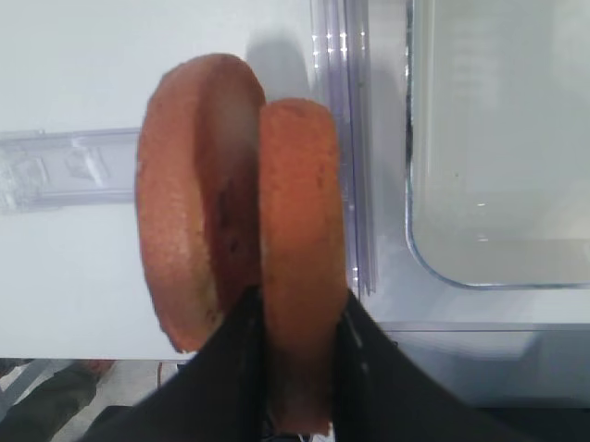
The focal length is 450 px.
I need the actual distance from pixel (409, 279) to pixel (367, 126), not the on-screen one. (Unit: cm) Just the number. 7.8
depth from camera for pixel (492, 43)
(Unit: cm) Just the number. 16.9
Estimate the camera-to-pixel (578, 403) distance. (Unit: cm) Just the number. 48.8
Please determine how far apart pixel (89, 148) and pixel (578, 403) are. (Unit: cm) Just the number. 53.2
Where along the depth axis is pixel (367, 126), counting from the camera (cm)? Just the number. 18.8
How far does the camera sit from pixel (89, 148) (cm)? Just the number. 20.8
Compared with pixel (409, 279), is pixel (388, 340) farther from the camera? no
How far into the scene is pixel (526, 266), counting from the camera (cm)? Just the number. 19.3
